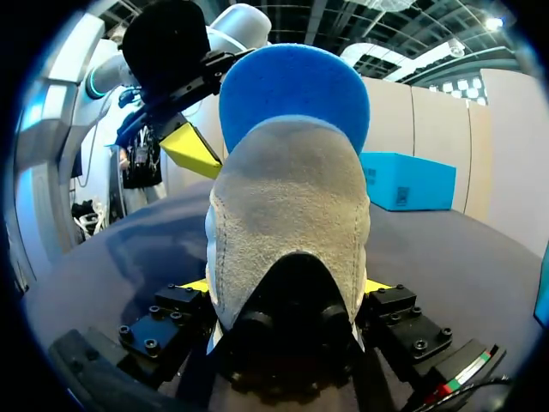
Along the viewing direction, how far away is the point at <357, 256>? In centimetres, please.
Somewhere near 6.9 centimetres.
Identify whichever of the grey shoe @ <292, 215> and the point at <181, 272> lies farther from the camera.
The point at <181, 272>.
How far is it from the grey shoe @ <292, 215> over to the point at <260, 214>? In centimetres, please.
Best guess: 1.1 centimetres.
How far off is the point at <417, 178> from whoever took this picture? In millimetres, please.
It's 367 millimetres away.
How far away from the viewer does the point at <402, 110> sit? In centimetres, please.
The depth is 146.5 centimetres.
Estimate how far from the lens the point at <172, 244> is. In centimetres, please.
That's 21.6 centimetres.
